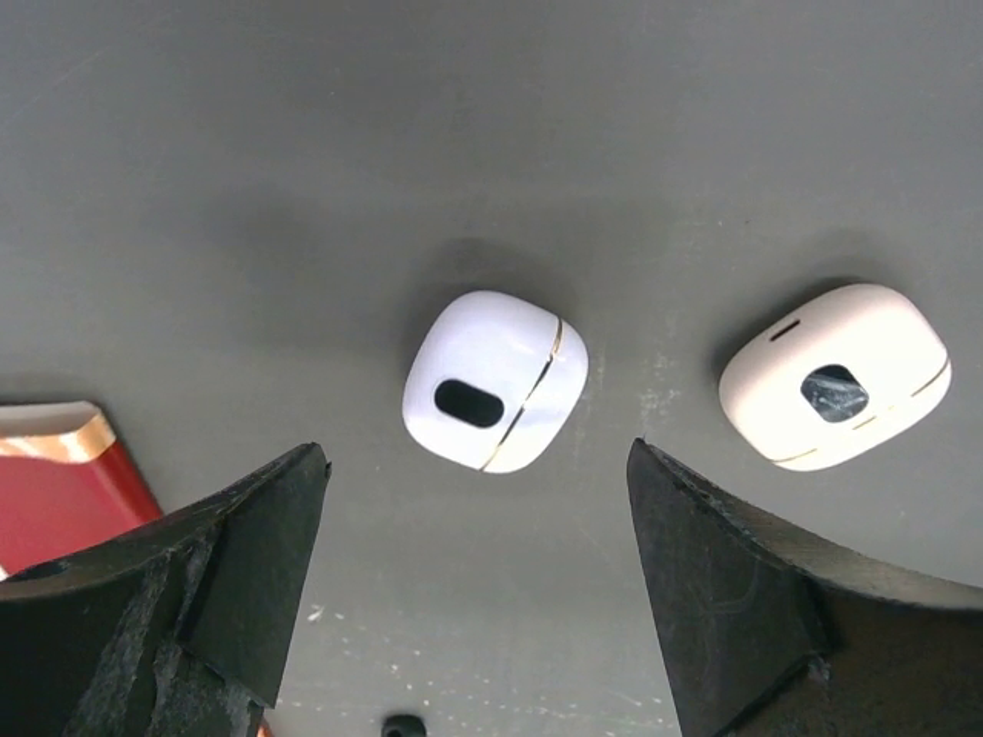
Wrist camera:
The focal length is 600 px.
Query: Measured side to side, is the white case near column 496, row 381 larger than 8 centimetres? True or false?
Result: false
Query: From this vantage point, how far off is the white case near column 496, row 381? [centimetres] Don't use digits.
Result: sixteen centimetres
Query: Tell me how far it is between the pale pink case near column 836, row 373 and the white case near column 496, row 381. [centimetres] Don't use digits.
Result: eight centimetres
